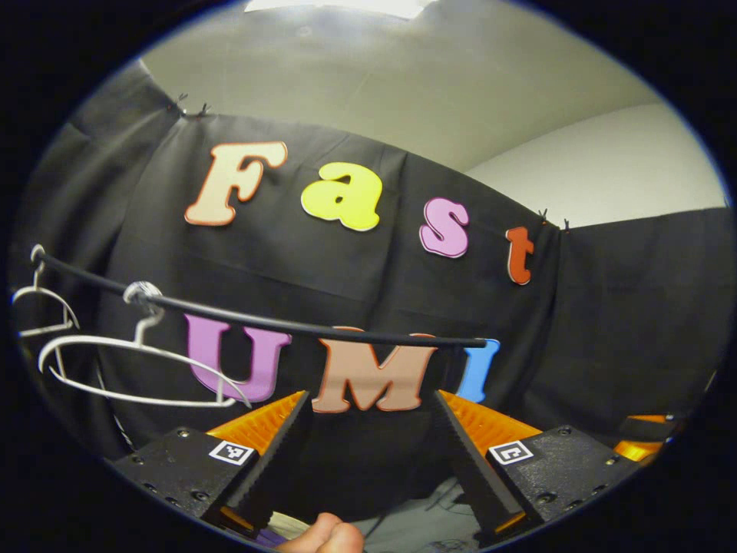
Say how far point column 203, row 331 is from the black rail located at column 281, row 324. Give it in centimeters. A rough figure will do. 42 cm
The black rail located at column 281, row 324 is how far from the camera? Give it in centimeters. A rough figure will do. 25 cm
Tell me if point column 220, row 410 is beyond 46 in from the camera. No
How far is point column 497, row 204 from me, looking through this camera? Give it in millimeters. 820 mm
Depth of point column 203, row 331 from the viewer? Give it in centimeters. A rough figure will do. 51 cm
